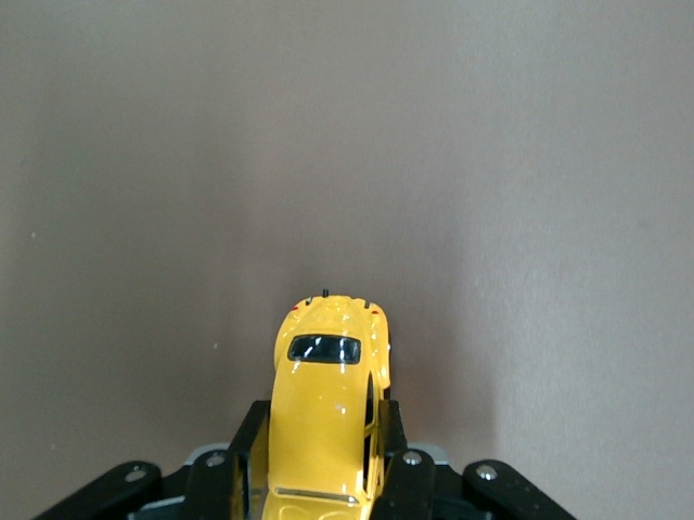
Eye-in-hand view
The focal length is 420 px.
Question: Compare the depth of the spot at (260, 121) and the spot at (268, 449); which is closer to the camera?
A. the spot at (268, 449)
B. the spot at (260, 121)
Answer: A

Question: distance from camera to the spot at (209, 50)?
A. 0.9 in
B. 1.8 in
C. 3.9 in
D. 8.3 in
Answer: D

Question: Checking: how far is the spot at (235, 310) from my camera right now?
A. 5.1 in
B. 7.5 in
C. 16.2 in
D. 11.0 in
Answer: B

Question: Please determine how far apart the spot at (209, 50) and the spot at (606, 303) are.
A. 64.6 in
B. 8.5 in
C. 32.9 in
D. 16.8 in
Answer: B

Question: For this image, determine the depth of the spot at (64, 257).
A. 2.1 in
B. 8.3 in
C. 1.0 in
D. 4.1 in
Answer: B

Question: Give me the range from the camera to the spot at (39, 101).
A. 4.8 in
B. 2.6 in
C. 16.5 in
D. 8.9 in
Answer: D

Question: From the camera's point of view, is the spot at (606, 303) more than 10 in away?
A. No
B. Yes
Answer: A

